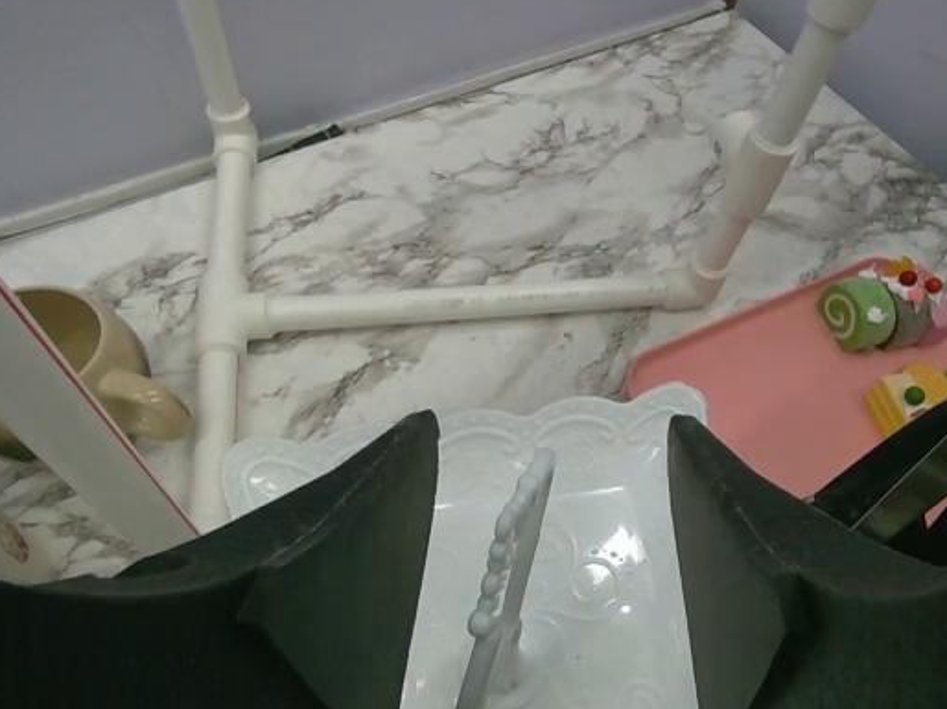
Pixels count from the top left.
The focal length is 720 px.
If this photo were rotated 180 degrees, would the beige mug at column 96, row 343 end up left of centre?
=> no
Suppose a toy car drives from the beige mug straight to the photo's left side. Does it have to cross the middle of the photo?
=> no
